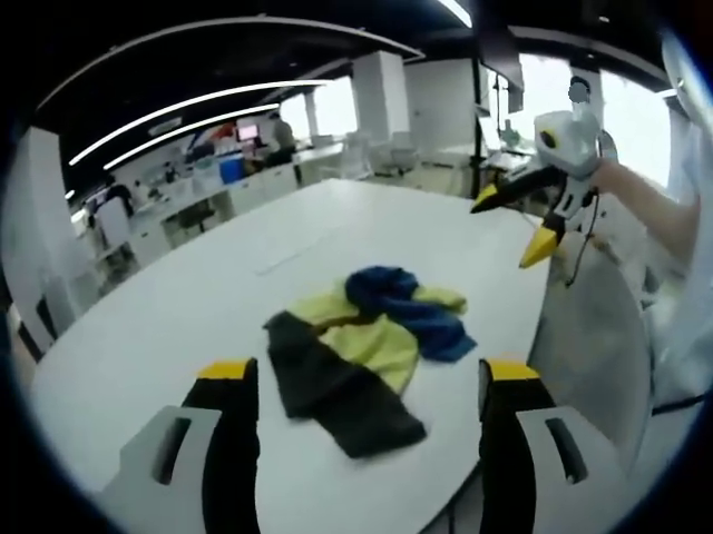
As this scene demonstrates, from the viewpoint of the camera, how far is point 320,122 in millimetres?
5241

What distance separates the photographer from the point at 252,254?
0.651 metres

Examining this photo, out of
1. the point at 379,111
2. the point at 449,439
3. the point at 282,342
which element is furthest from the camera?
the point at 379,111

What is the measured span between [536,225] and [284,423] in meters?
0.832

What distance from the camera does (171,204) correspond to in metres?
1.600

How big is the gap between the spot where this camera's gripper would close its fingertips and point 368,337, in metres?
0.243

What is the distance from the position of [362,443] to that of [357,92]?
16.597ft

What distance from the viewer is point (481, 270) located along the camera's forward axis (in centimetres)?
46.9

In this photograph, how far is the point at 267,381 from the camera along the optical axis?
30.0 centimetres

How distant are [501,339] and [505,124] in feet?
6.049

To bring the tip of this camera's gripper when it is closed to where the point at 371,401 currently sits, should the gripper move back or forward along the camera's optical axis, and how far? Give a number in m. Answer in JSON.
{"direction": "forward", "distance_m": 0.129}

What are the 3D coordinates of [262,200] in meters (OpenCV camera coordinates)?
(-1.093, -0.636, 2.271)

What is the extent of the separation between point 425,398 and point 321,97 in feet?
20.897

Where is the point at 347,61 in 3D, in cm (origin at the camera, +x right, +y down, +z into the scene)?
(-40.3, -423.0, 367.4)

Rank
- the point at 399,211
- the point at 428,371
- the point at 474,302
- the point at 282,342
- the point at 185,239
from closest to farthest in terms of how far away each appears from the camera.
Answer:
the point at 428,371
the point at 282,342
the point at 474,302
the point at 399,211
the point at 185,239

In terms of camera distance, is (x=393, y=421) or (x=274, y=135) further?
(x=274, y=135)

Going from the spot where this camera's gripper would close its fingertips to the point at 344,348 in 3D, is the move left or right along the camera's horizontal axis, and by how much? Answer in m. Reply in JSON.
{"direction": "left", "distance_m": 0.030}

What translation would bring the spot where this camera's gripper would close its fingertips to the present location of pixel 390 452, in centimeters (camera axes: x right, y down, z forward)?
(3.1, 16.9, 8.0)

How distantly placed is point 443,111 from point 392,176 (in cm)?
190.1

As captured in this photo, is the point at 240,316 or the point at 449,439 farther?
the point at 240,316

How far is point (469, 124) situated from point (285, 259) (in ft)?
15.300

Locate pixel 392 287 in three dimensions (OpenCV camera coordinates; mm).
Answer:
(44, 44, 392)

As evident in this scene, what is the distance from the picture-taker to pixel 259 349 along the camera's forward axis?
1.158 ft

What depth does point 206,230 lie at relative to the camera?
2.643 meters

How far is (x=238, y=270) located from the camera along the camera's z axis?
58.0 cm

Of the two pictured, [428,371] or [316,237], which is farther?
[316,237]

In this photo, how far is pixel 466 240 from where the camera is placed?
581 mm
